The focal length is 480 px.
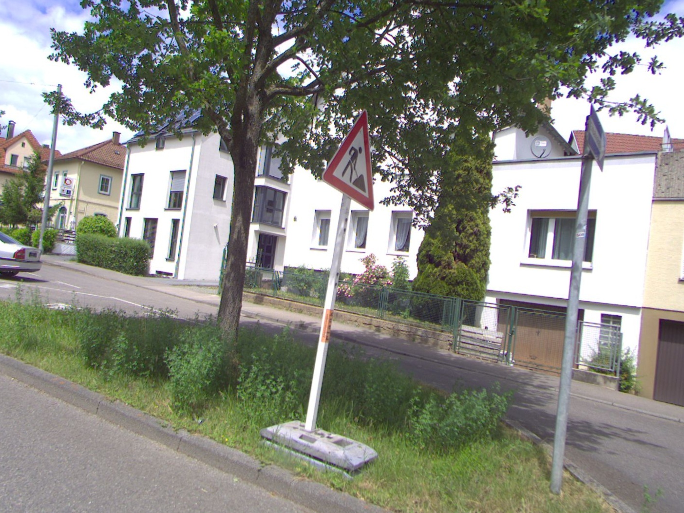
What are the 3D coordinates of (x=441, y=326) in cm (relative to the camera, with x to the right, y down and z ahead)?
(297, 201, 1448)

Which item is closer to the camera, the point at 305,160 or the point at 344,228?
the point at 305,160

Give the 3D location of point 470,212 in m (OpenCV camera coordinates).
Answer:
(1.79, -0.60, 6.80)

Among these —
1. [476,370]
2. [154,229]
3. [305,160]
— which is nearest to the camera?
[305,160]

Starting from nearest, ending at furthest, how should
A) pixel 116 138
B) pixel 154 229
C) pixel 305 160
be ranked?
pixel 305 160 → pixel 154 229 → pixel 116 138

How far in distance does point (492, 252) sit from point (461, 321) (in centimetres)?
238

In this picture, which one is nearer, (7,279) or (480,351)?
(480,351)

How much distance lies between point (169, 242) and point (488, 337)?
19.8 metres

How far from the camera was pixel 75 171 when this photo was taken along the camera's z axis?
122ft

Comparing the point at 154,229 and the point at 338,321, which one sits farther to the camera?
the point at 154,229

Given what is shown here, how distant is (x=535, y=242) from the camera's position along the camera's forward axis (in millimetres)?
14950

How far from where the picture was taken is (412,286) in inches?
688

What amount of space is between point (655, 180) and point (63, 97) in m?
13.5

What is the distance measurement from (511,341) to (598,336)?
279cm

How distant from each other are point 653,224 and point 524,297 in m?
3.75

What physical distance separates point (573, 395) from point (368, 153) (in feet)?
25.2

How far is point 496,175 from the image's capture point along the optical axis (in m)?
15.4

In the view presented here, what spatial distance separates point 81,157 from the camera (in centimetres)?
3692

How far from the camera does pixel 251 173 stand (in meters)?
6.52

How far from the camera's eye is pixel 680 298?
1233cm

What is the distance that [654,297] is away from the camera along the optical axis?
1265 centimetres

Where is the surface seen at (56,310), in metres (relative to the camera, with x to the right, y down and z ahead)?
(-5.34, 0.97, 8.79)

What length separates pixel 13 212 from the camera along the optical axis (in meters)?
34.5
